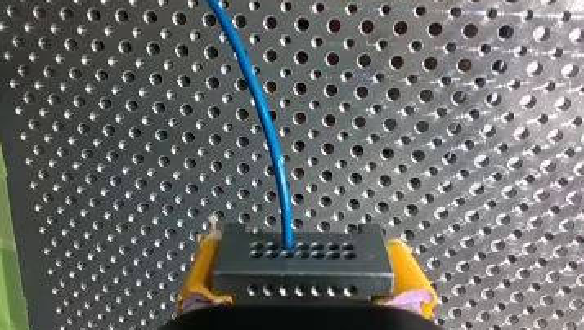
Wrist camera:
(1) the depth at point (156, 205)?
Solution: 37.8 cm.
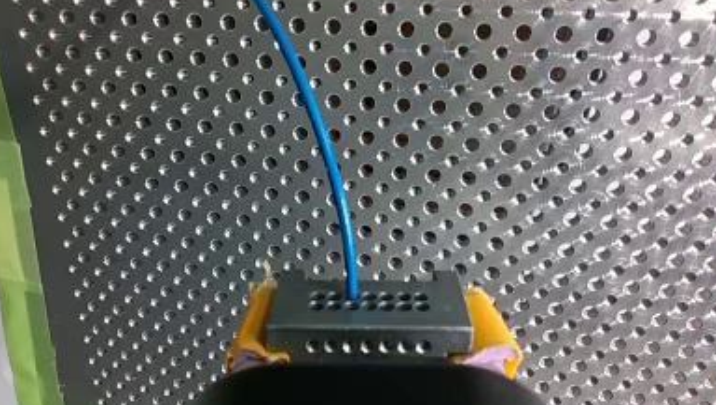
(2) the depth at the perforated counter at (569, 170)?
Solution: 31.4 cm.
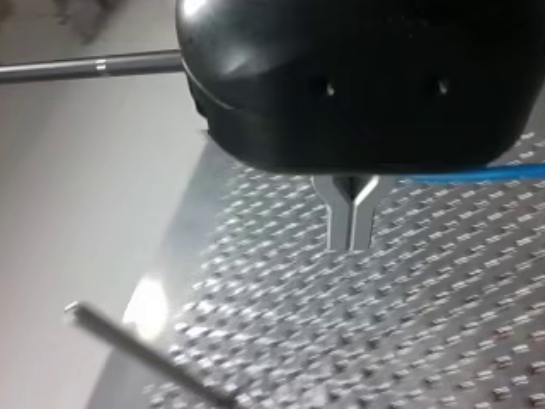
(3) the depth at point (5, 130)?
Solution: 195.6 cm.
